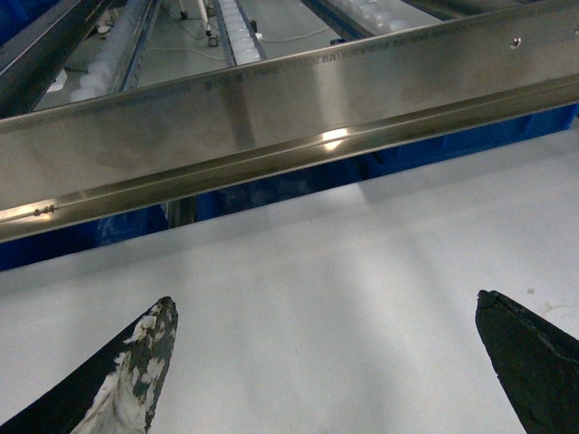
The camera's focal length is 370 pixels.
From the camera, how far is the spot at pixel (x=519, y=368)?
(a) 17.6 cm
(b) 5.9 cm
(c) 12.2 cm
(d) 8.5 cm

(d)

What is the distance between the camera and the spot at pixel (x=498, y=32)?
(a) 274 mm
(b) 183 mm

(a)

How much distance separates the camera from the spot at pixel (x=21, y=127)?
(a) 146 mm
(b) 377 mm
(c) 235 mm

(c)

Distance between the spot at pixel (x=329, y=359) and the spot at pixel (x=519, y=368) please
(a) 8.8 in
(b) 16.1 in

(a)

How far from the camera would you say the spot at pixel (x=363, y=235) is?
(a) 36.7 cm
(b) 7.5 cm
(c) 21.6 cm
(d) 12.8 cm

(a)

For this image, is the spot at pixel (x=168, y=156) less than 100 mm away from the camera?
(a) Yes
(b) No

(b)

